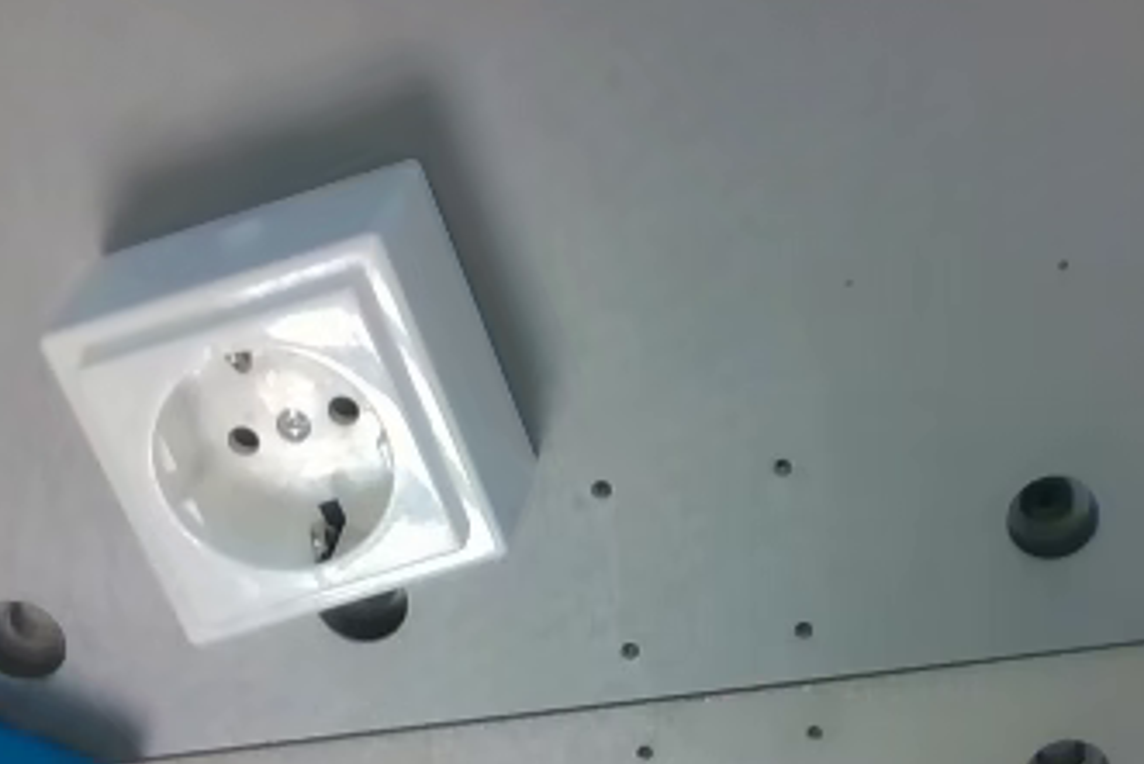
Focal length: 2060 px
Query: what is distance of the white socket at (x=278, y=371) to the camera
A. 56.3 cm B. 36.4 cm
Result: B. 36.4 cm
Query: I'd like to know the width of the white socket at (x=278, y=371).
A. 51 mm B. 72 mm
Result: B. 72 mm
